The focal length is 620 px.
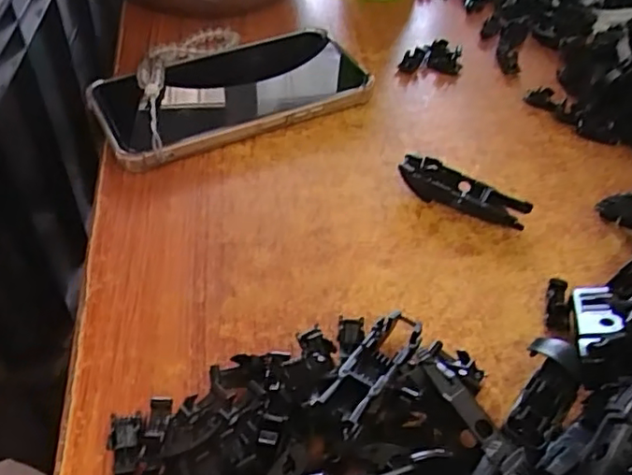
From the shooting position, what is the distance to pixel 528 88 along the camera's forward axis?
416 mm

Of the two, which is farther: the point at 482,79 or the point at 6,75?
the point at 6,75

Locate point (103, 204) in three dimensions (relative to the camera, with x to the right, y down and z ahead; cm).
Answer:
(-11.4, -1.8, 33.3)

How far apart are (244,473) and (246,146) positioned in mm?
198

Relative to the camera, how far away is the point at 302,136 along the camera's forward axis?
381mm

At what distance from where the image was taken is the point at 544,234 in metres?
0.332

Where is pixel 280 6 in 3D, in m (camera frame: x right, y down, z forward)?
(-0.028, -0.179, 0.480)

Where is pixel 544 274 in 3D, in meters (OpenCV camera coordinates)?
(0.116, 0.019, 0.316)

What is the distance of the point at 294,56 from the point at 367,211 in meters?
0.174

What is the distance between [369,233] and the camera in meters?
0.328

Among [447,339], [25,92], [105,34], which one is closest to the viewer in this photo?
[447,339]

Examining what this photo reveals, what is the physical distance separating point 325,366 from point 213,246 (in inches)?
3.67

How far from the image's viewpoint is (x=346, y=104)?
39.2 cm

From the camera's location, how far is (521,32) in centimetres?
45.8

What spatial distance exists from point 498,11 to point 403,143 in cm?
17.2

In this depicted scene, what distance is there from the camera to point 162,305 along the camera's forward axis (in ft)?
0.962

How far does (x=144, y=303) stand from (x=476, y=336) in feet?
0.513

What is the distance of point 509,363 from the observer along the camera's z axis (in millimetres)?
281

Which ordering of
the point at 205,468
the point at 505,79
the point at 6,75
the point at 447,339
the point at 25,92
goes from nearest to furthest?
1. the point at 205,468
2. the point at 447,339
3. the point at 505,79
4. the point at 6,75
5. the point at 25,92

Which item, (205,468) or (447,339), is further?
(447,339)

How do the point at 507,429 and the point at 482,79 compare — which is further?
the point at 482,79

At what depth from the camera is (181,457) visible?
0.769ft
